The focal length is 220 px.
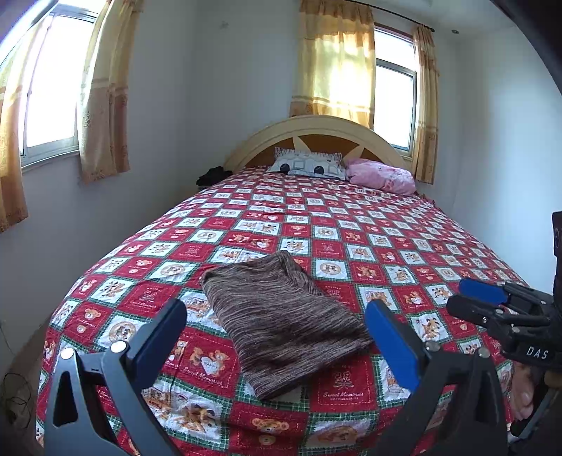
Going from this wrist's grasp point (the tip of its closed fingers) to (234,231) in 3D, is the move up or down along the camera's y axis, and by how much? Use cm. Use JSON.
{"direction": "up", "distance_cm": 5.7}

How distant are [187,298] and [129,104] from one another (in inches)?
59.78

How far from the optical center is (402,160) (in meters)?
1.626

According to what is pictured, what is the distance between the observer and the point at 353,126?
1.630 m

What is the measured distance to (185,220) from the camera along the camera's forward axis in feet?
2.322

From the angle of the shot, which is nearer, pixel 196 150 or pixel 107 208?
pixel 107 208

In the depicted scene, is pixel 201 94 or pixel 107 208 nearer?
pixel 107 208

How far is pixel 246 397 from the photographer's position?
0.607ft

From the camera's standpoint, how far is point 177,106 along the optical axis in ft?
5.109

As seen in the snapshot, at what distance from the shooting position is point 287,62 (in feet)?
5.029

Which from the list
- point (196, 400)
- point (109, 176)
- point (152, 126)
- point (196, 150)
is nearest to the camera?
point (196, 400)

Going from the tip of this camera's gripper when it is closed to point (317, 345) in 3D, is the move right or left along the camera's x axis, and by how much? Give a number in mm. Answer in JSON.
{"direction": "right", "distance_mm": 46}

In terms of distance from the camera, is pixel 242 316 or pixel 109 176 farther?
pixel 109 176

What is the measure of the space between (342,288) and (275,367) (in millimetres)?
276

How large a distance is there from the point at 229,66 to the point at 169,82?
2.135 feet

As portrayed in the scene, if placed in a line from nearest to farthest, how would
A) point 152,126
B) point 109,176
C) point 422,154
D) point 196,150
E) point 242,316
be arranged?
point 242,316 → point 109,176 → point 152,126 → point 422,154 → point 196,150

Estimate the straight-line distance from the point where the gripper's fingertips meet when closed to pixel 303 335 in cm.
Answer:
11.9

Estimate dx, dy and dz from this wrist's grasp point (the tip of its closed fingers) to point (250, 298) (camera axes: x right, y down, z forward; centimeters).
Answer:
(-3.2, 4.2, 14.1)

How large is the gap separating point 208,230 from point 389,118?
197.6 cm

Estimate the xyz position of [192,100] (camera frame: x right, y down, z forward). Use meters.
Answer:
(-0.852, -1.430, 1.775)

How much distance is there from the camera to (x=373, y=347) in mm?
235

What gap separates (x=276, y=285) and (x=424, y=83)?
7.636 feet

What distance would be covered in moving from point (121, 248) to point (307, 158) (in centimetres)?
148.3

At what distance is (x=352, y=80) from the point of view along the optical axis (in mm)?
1464

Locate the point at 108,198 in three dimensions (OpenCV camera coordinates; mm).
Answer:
(-1081, -264, 1069)

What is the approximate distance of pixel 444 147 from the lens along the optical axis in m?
1.480

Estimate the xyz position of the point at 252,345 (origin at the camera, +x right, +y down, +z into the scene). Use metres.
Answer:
(-0.024, 0.112, 0.206)
